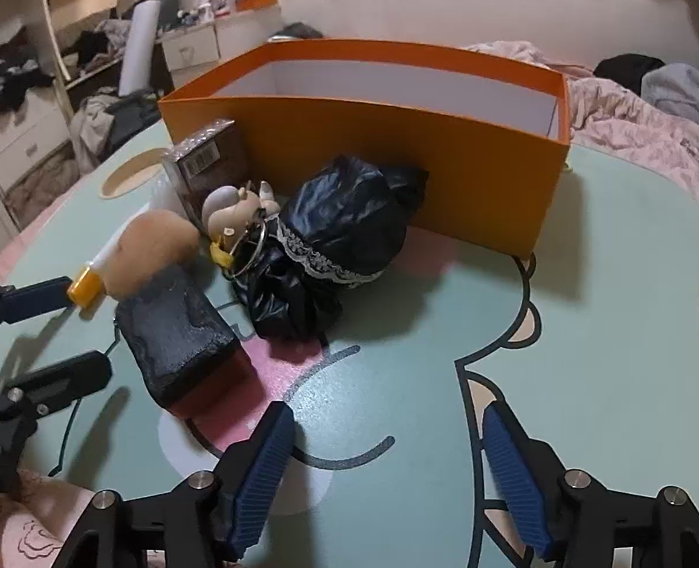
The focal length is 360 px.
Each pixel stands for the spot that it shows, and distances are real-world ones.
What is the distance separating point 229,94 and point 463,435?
27.9 cm

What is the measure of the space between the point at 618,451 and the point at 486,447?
0.183 feet

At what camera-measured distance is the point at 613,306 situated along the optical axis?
138 mm

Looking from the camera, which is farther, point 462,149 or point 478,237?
point 478,237

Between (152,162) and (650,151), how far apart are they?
841 millimetres

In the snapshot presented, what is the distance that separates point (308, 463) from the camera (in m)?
0.11

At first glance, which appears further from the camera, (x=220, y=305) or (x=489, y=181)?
(x=220, y=305)

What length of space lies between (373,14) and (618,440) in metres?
1.60

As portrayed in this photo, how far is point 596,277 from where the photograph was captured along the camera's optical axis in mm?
150

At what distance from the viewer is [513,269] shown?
0.16 metres

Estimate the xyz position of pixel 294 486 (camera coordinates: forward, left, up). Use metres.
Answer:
(0.105, 0.020, -0.067)

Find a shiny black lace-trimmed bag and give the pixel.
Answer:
(341, 240)

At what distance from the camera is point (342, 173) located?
0.13 metres

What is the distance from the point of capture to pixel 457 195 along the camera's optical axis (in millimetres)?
154

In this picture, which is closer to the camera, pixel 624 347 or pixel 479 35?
pixel 624 347

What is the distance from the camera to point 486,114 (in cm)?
22.5

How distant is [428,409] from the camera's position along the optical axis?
119mm

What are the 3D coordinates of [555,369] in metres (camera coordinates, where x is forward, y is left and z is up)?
(0.122, -0.081, -0.033)
